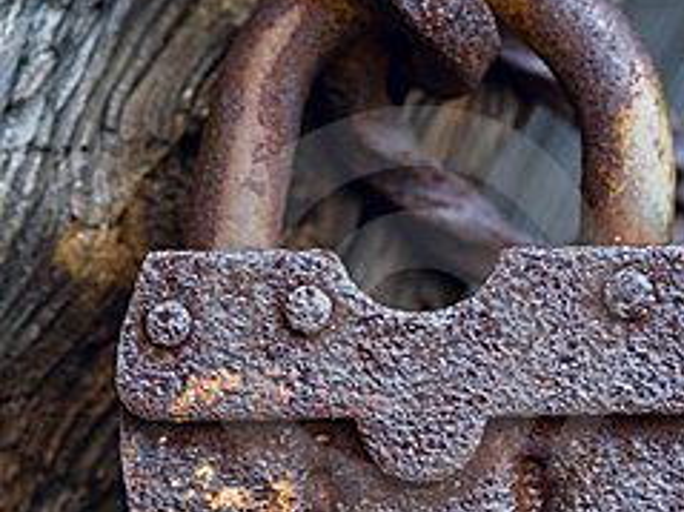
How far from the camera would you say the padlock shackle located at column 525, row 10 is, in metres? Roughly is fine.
0.41 m
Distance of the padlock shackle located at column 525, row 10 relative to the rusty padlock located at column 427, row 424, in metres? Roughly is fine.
0.06 m
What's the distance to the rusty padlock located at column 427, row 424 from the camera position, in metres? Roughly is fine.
0.38 m
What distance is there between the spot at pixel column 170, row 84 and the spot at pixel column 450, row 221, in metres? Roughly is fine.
0.05 m
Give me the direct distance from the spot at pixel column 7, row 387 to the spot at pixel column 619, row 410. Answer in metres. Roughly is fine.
0.10 m
